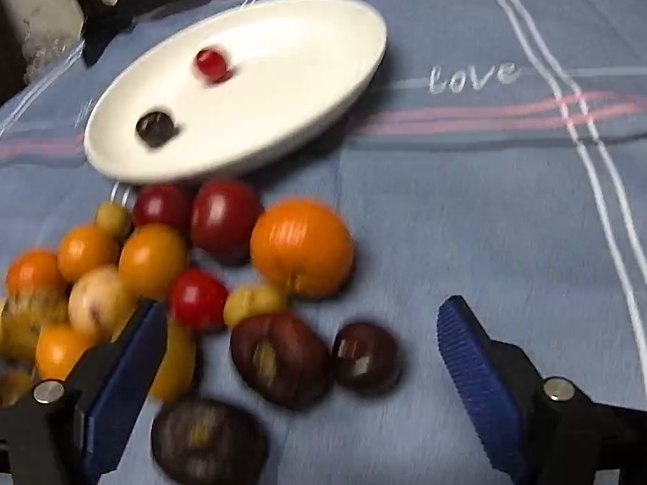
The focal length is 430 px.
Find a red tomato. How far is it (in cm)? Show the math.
Location: (196, 298)
Opposite edges: (193, 329), (202, 269)
Apparent size = √((202 - 193)² + (329 - 269)²) = 61 px
Real size ≈ 2.8 cm
Depth = focal length × real size / apparent size = 430 × 2.8 / 61 = 19.7 cm
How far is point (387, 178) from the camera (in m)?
0.236
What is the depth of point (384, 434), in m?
0.143
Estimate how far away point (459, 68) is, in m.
0.290
